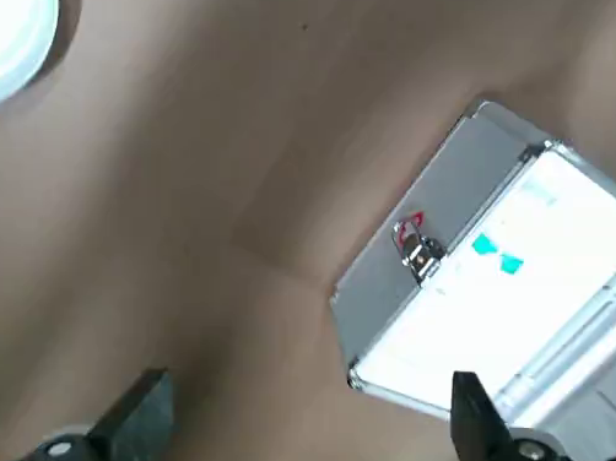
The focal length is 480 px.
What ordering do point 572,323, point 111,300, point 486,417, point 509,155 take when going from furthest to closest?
point 111,300, point 572,323, point 509,155, point 486,417

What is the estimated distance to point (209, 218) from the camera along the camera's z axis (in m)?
0.44

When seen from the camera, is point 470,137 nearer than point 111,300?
Yes

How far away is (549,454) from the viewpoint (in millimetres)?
91

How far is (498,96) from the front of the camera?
1.342 ft

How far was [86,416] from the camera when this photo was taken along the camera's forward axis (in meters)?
0.54

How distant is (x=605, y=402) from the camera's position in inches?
15.28

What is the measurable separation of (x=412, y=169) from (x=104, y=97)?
10.41 inches

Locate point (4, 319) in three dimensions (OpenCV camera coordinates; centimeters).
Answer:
(-28.3, 8.3, 46.3)

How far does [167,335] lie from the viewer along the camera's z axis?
49.6 cm

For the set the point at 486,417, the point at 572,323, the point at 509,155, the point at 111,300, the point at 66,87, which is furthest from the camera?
the point at 111,300

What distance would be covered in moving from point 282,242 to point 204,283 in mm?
88

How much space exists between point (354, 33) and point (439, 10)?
0.07 m

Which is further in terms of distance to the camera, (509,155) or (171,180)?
(171,180)

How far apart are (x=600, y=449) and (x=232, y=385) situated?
1.200ft

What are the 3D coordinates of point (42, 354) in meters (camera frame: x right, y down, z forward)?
(-0.263, 0.123, 0.489)

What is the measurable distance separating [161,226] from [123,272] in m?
0.06

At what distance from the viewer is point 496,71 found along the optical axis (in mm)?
398

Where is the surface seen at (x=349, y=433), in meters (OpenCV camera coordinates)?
(0.053, 0.261, 0.612)

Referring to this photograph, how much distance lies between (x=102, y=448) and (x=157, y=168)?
1.061 ft

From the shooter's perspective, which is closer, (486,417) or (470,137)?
(486,417)

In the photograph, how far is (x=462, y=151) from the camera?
1.262ft

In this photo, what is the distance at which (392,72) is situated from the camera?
38.9cm
